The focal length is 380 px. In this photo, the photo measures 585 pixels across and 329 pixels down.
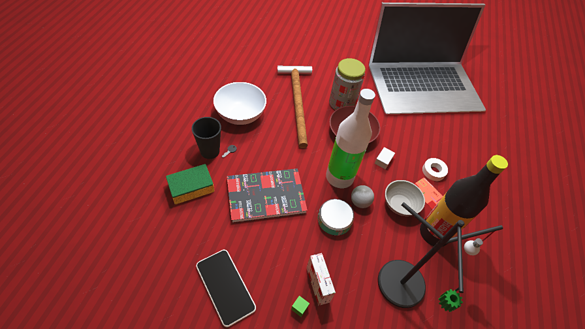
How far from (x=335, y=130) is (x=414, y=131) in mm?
243

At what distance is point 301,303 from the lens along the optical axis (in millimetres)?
783

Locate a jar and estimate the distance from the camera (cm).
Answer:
(347, 83), 104.5 cm

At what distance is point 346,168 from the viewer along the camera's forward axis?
35.92 inches

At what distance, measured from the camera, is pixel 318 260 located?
793mm

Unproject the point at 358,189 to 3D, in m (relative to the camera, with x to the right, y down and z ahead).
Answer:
(0.162, 0.062, 0.925)

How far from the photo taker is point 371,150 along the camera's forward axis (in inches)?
42.01

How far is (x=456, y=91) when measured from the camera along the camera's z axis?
1223 millimetres

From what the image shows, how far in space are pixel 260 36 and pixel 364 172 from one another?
63.6cm

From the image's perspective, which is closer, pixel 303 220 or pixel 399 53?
pixel 303 220

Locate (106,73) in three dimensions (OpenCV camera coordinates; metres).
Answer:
(-0.570, -0.278, 1.155)

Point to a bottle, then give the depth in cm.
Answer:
(463, 200), 75.9 cm

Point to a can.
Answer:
(335, 217)

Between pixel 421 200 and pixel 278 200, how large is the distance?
1.178 ft

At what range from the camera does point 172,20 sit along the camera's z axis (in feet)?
4.37

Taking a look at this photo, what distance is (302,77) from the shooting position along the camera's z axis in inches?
47.96

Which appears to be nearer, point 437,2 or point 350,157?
point 350,157

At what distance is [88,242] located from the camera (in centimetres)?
84.7

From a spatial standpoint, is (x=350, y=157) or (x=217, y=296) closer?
(x=217, y=296)

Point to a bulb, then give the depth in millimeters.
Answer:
(473, 247), 726 millimeters

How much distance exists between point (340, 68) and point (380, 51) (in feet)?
0.88
